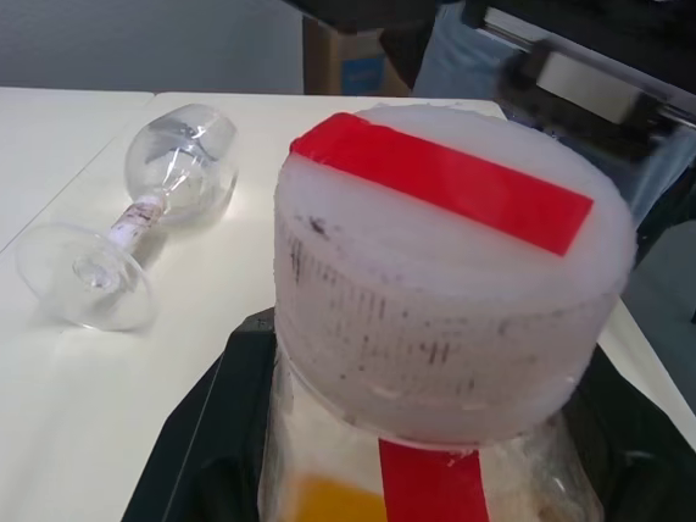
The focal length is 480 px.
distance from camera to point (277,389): 7 cm
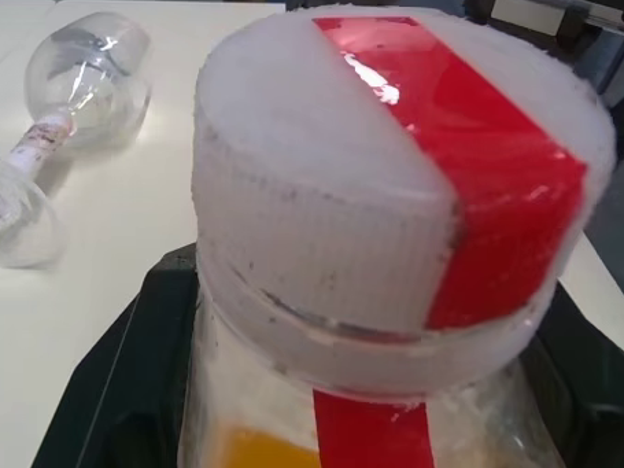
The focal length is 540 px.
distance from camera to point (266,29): 6 cm
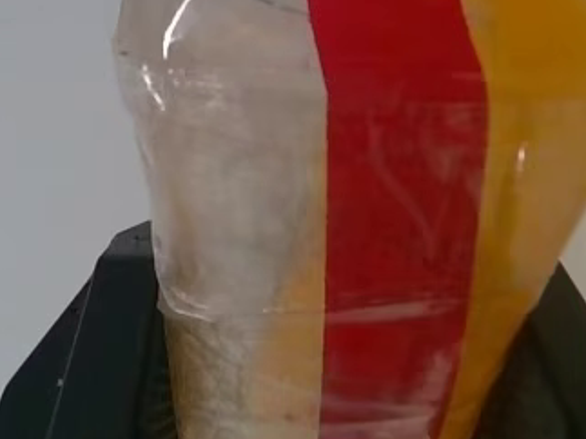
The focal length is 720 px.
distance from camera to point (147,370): 7 cm
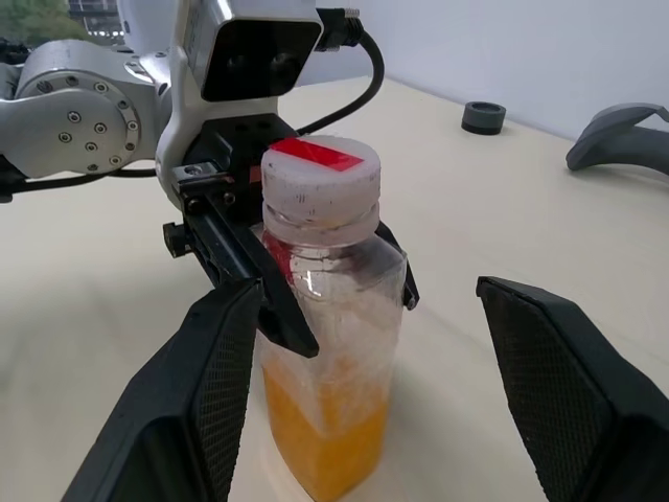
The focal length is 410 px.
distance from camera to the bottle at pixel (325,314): 13 cm
